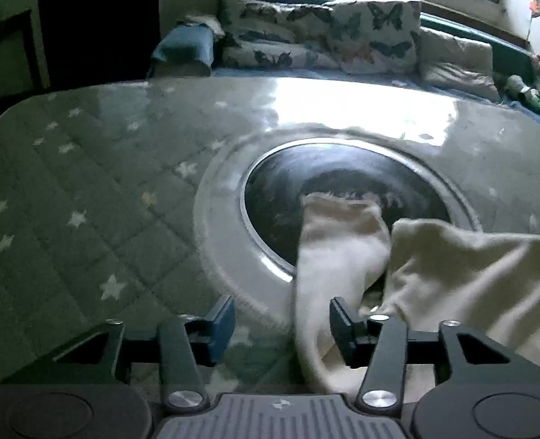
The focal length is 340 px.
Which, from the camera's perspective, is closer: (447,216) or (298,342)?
(298,342)

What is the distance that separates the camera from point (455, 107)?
0.56 m

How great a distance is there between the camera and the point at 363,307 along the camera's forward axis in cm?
23.6

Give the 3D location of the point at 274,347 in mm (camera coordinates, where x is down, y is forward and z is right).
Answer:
(85, 209, 3)

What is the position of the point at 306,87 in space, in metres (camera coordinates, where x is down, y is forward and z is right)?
(-0.226, 0.534, 0.061)

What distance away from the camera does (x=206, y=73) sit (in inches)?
44.55

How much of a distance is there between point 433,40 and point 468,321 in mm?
1919

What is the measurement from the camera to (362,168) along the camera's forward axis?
371mm

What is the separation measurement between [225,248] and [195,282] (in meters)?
0.04

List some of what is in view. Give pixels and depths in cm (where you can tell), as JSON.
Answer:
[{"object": "dark round glass inset", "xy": [353, 194]}, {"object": "grey star-quilted table", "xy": [70, 194], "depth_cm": 30.3}]

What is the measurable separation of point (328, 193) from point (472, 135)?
332 mm

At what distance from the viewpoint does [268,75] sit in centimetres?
140.4

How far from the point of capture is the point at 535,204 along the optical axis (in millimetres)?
348

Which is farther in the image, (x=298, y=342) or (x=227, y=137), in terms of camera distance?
(x=227, y=137)

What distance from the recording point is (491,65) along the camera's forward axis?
158.6cm

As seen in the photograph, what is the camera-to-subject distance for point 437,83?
155.8cm

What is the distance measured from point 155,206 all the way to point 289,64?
1391mm

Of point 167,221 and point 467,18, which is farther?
point 467,18
